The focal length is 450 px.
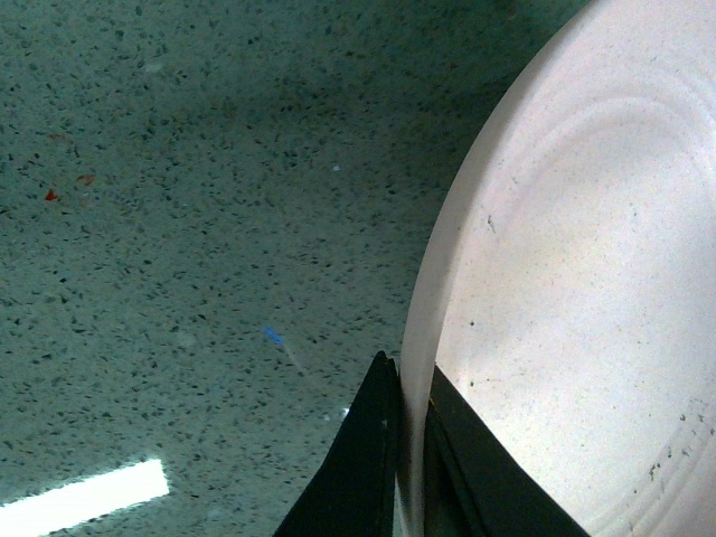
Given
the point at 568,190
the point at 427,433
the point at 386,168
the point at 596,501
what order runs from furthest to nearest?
the point at 386,168
the point at 596,501
the point at 568,190
the point at 427,433

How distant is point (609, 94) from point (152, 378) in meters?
0.178

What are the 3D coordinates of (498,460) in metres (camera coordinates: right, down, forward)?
(0.021, 0.028, 0.067)

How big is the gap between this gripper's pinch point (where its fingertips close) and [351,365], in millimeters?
95

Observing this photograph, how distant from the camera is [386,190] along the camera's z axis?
189mm

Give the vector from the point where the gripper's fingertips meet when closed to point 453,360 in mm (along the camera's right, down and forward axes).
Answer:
(15, 0, 8)

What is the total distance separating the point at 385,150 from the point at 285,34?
0.058 m

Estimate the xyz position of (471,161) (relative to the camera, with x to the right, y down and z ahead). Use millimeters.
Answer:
(19, -19, 76)

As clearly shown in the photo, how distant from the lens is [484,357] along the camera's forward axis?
0.377 ft

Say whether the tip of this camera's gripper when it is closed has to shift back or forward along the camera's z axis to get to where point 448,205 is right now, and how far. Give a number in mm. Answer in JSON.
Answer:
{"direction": "back", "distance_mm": 25}

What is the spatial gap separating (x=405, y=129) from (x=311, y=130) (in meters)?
0.040

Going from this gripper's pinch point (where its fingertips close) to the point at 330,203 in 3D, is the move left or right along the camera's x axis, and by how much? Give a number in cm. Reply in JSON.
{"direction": "left", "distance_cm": 2.0}

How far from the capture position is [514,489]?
62mm

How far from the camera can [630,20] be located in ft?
0.323

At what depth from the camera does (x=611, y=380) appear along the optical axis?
0.143 metres

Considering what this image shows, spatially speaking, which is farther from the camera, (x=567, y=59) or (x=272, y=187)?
(x=272, y=187)

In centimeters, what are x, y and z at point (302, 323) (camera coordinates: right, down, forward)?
(-2.3, 2.0, 18.5)

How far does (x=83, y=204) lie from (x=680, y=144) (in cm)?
20.1

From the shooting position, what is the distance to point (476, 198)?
2.84 inches

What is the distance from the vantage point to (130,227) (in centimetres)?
16.1

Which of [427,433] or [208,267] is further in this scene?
[208,267]

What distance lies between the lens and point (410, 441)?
8.0 cm

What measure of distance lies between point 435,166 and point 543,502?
0.155 metres

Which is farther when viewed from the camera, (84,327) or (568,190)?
(84,327)

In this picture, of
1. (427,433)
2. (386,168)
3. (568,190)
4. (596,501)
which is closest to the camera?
(427,433)

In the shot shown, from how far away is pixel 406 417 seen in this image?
82 millimetres

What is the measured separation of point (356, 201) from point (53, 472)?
154 millimetres
